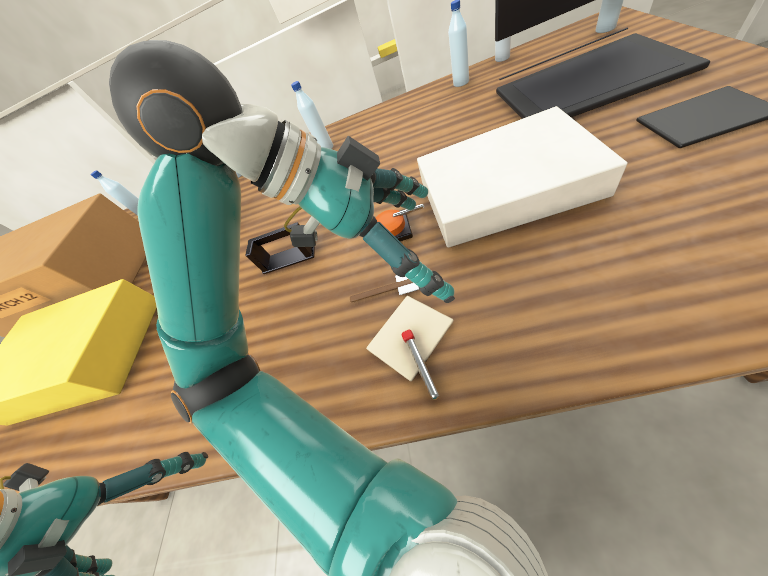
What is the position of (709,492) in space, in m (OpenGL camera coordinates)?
(1.004, -0.631, -0.863)

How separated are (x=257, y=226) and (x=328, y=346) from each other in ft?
2.101

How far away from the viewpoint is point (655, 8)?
2.487 metres

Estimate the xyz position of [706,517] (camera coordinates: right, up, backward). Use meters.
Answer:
(0.967, -0.688, -0.839)

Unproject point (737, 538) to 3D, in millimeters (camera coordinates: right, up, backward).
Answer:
(1012, -717, -801)

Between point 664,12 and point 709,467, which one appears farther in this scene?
point 664,12

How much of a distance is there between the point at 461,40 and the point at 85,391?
1653mm

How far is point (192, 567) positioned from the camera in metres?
1.176

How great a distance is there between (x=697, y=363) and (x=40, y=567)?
32.92 inches

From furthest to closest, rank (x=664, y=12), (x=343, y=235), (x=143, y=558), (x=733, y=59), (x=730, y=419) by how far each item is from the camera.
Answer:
(x=664, y=12) → (x=143, y=558) → (x=730, y=419) → (x=733, y=59) → (x=343, y=235)

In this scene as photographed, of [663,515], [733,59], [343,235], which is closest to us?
[343,235]

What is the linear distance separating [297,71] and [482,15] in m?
1.056

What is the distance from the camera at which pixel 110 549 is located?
1320 millimetres

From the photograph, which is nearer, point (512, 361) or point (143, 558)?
point (512, 361)

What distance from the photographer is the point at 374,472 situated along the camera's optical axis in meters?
0.238

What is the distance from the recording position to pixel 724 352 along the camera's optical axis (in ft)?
1.444

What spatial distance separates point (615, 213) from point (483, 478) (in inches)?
38.81

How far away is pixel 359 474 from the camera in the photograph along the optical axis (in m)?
0.233

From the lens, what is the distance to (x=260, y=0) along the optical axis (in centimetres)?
251.8

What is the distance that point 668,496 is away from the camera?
0.884 metres

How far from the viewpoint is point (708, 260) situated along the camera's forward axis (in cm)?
52.0

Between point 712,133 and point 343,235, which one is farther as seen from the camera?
point 712,133

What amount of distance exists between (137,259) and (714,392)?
2.234 meters
